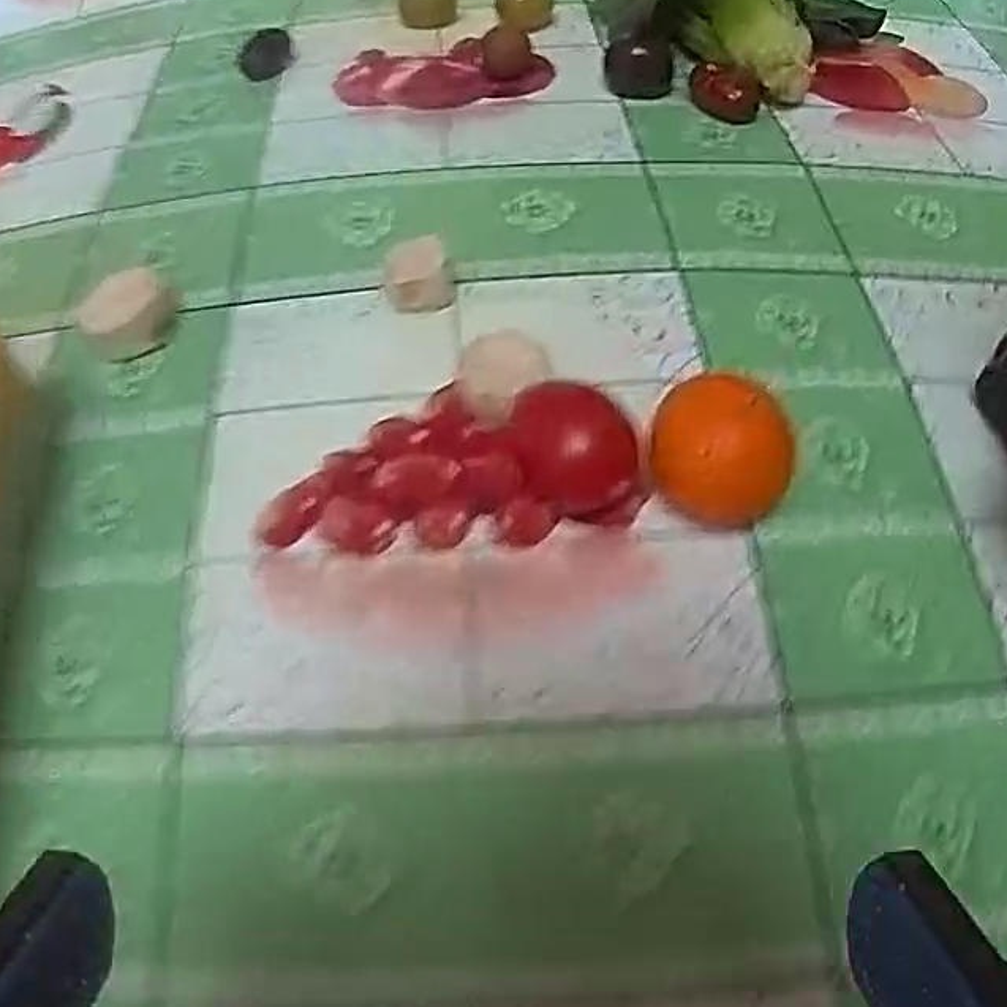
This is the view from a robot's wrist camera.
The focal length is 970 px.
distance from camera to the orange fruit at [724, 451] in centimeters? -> ~20.8 cm
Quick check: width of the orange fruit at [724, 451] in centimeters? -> ~3.4 cm
